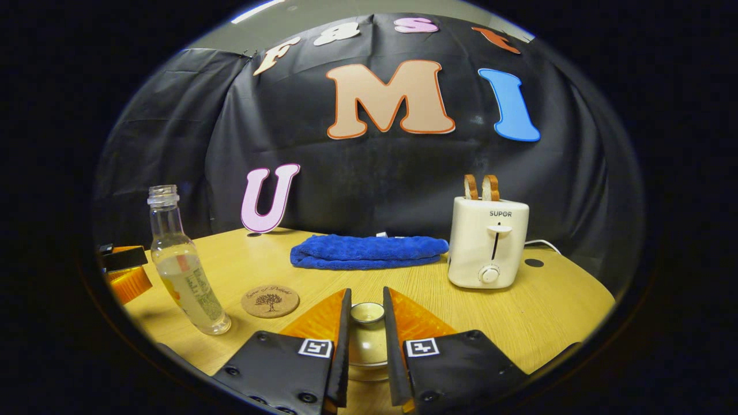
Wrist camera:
The distance from the camera to pixel (478,113) comes out to 40.9cm.
When pixel (351,284) and pixel (422,148) are compared by camera distance, the farther is pixel (422,148).
Pixel (270,159) and pixel (302,105) sit about 29.0cm from each other.
The depth of pixel (302,105) minus the depth of pixel (302,271) comes out to 22.2cm.
From the lens, pixel (300,222) is about 70.0cm away.
In this image, the depth of pixel (270,159) is roughly 67.1cm.
